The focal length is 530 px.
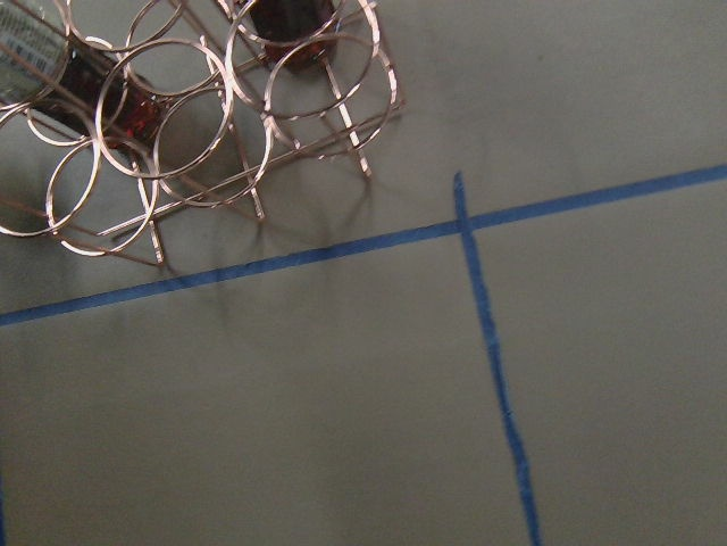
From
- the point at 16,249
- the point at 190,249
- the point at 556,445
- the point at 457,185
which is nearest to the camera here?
the point at 556,445

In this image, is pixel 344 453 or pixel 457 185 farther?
pixel 457 185

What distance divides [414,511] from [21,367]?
32.9 centimetres

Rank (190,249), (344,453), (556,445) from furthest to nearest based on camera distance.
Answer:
1. (190,249)
2. (344,453)
3. (556,445)

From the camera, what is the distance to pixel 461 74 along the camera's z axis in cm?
40.6

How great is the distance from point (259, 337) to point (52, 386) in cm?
17.5

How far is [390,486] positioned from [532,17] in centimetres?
36.1

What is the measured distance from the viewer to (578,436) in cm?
33.7

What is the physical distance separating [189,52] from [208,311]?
23.1 centimetres

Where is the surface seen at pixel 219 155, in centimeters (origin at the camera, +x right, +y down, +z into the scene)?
(-11.7, -9.8, 42.9)

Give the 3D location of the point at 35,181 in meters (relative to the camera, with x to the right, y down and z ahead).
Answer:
(-0.287, -0.083, 0.461)

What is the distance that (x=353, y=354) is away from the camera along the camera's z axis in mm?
375

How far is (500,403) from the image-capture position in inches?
13.79

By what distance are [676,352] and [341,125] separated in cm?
28.5

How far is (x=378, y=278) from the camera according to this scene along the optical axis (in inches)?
15.08

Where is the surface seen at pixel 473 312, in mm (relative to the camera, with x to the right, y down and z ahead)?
(75, 25, 366)

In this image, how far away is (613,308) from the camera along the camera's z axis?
34.9 centimetres

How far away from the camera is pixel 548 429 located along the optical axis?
13.43 inches

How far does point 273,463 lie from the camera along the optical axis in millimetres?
370

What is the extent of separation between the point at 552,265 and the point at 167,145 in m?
0.322

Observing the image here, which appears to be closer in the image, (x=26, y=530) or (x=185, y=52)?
(x=26, y=530)

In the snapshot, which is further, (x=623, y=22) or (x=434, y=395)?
(x=623, y=22)

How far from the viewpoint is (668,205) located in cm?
35.7
